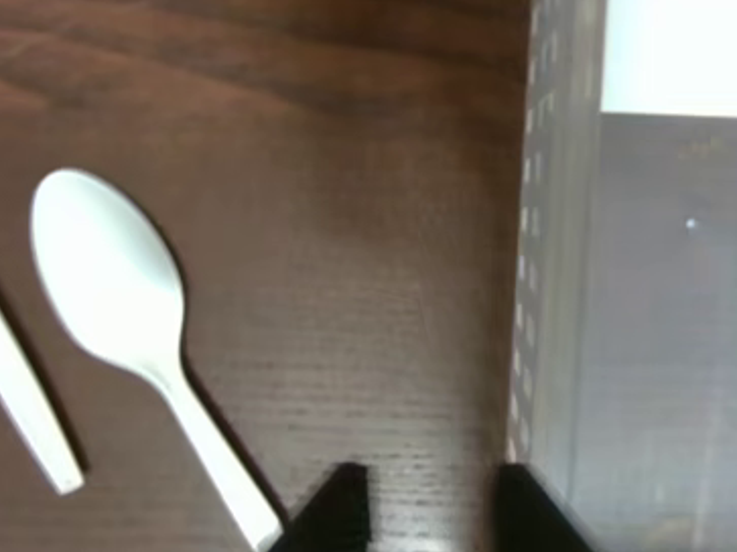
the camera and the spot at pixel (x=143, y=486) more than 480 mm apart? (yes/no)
no
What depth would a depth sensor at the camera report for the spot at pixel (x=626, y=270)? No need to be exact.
197 mm
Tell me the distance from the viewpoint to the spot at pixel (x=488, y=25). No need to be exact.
190 mm
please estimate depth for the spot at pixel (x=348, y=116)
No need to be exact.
194 mm
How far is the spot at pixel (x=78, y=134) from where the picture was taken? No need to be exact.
197 mm
